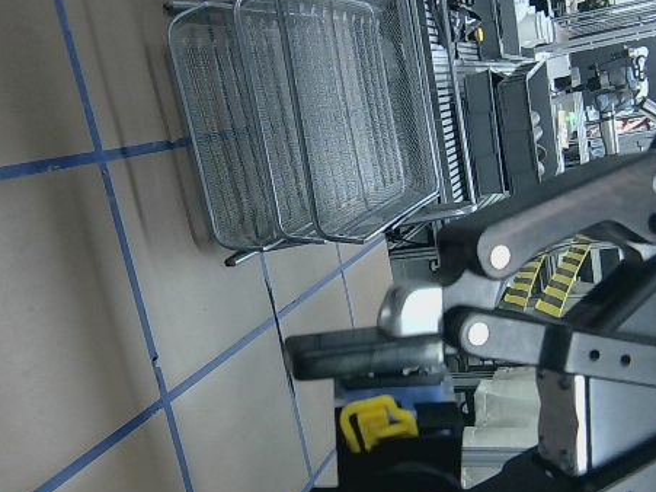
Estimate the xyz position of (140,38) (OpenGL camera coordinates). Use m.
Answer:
(-0.186, 0.205, -0.688)

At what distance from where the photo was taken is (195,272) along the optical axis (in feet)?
2.39

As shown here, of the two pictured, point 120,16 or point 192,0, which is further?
point 192,0

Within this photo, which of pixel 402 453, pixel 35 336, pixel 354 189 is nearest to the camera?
pixel 402 453

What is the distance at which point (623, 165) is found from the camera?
0.555 ft

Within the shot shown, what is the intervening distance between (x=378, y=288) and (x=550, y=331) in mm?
1067

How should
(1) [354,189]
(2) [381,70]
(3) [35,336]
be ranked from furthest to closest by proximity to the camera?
(2) [381,70], (1) [354,189], (3) [35,336]

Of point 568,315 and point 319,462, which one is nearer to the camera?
point 568,315

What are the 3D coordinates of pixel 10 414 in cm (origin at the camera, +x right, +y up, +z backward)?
(-23.4, -12.4, -50.0)

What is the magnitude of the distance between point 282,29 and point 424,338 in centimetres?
52.6

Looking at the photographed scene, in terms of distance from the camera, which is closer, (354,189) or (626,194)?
(626,194)

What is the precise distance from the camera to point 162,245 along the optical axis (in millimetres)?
682

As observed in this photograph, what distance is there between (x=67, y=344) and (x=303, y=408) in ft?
1.40

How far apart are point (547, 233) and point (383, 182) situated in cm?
76.1

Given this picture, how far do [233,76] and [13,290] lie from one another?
14.56 inches

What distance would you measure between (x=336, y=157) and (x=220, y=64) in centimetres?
17.0

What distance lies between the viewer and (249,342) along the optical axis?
810 mm

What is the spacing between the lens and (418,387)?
16.3 cm

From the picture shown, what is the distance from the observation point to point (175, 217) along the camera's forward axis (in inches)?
27.83

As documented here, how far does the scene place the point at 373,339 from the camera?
0.16 m

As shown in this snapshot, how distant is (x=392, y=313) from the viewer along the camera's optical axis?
165 mm

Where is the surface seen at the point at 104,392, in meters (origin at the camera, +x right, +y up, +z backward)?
(-0.194, -0.127, -0.587)

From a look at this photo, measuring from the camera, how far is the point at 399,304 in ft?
0.54
